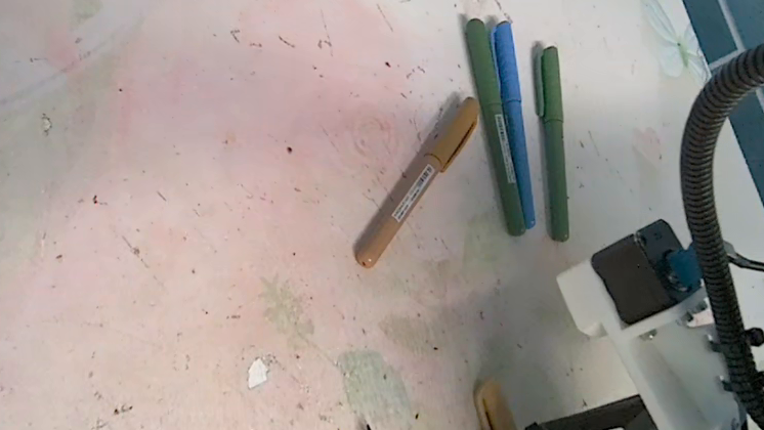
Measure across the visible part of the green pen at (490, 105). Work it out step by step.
Physical size ≈ 13.7 cm
Edges: (474, 18), (515, 235)
Size in the image = sqrt((515 - 474)^2 + (235 - 18)^2) = 221 px
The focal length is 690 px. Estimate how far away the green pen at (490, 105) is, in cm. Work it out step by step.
Distance = focal length * physical size / size in the image = 690 * 13.7 / 221 = 42.8 cm
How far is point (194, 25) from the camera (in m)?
0.346
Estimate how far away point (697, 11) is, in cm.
73.4
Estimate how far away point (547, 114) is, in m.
0.481
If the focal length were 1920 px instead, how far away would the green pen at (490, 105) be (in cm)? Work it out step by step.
Distance = focal length * physical size / size in the image = 1920 * 13.7 / 221 = 119.0 cm
